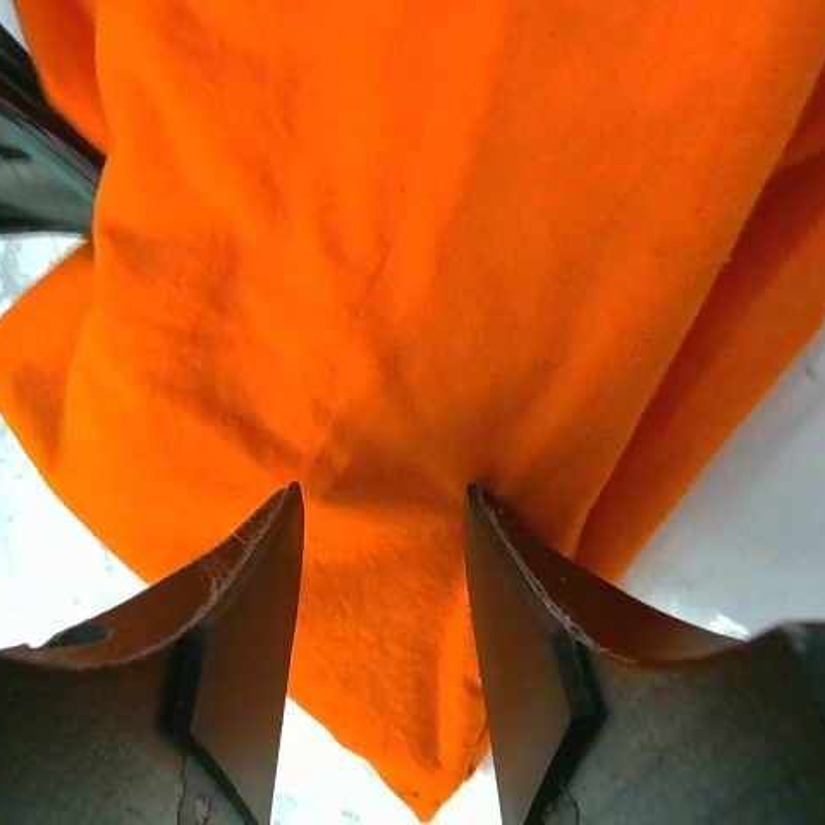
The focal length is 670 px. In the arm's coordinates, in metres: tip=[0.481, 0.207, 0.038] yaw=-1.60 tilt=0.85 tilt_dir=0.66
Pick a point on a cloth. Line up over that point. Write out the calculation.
Cloth: pixel (415, 250)
Spot straight below the gripper: (412, 491)
Offset right in the image ≈ 0.001 m
Offset up in the image ≈ 0.055 m
Image right, in the arm's axes = (cos(yaw), sin(yaw)) = (cos(-1.60), sin(-1.60)) = (-0.029, -1.000)
Image up, in the arm's axes = (-sin(yaw), cos(yaw)) = (1.000, -0.029)
Move = offset right × image right + offset up × image up = 0.001 × (-0.029, -1.000) + 0.055 × (1.000, -0.029) = (0.055, -0.003) m
New position = tip + move = (0.481, 0.207) + (0.055, -0.003) = (0.536, 0.204) m
Distance to move = √(0.055² + (-0.003)²) = 0.055 m
Lined up already (within 0.02 m)? 0.055 ≥ 0.02, so no
